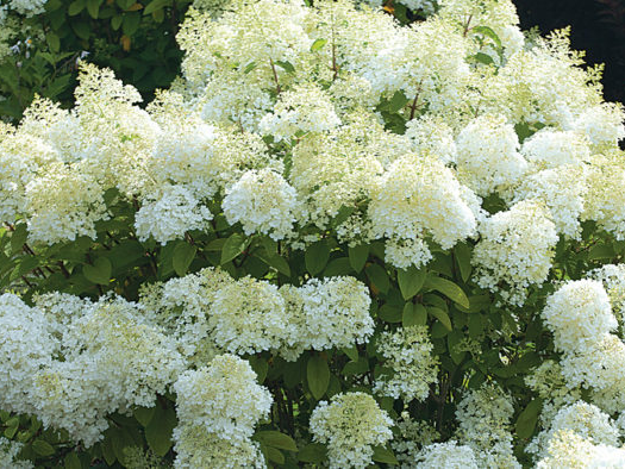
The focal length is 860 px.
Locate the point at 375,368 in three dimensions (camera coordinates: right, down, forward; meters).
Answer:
(0.23, 0.50, 3.20)

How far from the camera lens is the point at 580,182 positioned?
3.31 metres

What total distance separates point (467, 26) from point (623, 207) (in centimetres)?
146

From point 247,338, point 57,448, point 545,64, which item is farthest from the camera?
point 545,64

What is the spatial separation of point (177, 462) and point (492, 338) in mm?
1357

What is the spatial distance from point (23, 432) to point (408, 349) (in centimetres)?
163

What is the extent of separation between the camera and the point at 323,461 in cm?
303

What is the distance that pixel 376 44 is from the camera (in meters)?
4.05

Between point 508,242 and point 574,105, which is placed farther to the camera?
point 574,105

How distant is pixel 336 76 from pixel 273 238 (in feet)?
4.03

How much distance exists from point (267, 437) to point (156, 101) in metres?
1.70

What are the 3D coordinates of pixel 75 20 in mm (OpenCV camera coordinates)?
(-1623, -1466, 6002)

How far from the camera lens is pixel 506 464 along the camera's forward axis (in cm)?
299

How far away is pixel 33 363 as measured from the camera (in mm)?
3030

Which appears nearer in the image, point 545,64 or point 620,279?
point 620,279

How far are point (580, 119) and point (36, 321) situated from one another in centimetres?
256

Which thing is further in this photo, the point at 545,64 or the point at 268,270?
the point at 545,64

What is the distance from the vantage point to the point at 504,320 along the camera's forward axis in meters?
3.36

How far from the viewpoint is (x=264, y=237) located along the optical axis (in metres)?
3.12

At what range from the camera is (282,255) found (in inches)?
134

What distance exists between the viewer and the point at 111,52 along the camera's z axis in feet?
19.8

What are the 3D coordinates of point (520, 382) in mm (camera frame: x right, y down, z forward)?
(810, 577, 3321)

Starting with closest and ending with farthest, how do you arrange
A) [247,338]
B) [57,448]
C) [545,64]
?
[247,338] < [57,448] < [545,64]
